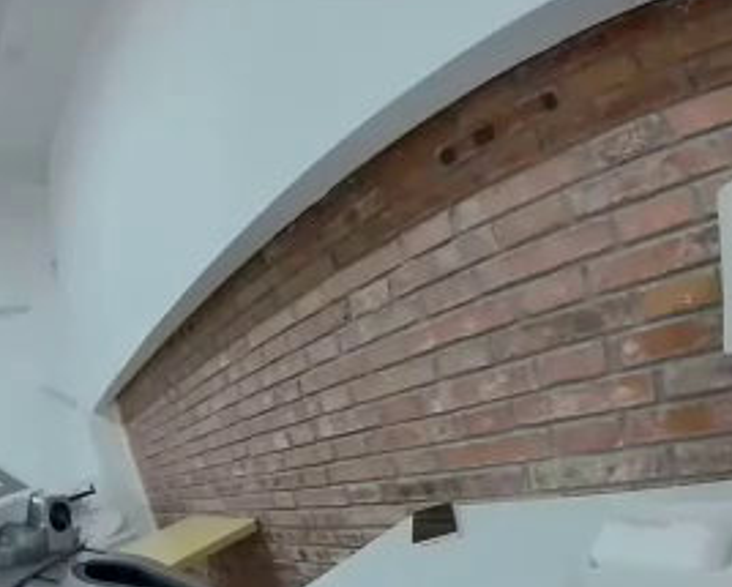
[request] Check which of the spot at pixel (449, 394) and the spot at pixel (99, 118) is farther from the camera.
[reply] the spot at pixel (99, 118)
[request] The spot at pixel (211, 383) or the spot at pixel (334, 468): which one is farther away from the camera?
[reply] the spot at pixel (211, 383)
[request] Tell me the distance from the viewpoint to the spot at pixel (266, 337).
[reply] 1.139 meters
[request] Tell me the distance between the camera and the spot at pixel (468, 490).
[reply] 0.701 meters
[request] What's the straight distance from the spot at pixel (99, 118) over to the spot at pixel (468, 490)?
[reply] 2.109 meters
